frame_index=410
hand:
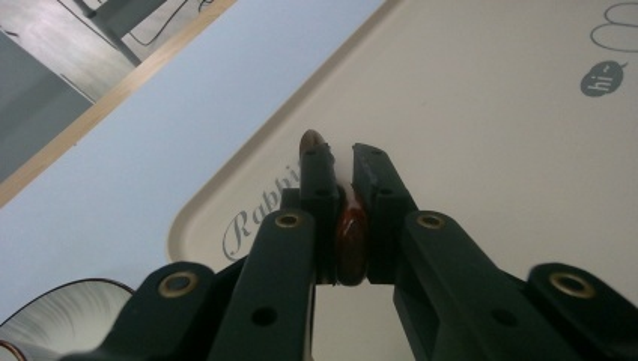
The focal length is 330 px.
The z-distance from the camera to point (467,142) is 20.6 centimeters.
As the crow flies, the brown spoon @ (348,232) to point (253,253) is 3.0 centimeters.
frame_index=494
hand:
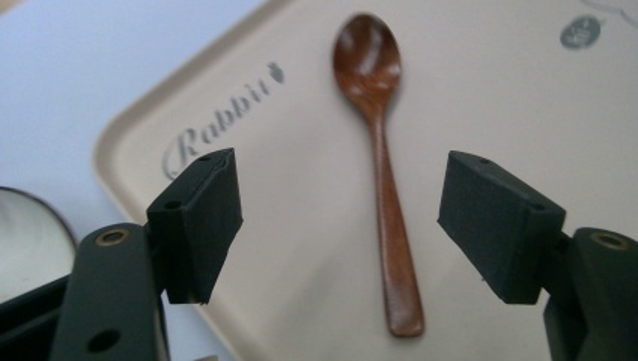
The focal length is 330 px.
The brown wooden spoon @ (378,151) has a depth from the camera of 17.6 centimeters.
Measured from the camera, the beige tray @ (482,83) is 19.0 centimeters away.
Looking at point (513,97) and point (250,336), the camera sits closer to point (250,336).
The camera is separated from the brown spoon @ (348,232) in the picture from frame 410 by 8.8 centimeters.
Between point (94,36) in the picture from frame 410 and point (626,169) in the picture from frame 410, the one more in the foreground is point (626,169) in the picture from frame 410.
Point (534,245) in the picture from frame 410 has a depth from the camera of 16.3 centimeters.
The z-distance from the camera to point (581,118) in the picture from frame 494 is 17.1 centimeters.
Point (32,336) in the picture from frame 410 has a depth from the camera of 22.0 centimeters.
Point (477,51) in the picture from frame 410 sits 24.3 centimeters from the camera.
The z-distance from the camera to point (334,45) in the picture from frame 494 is 20.5 centimeters.
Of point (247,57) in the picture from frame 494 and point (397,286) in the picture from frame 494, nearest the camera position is point (397,286) in the picture from frame 494.
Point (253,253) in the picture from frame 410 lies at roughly 6.7 centimeters from the camera.
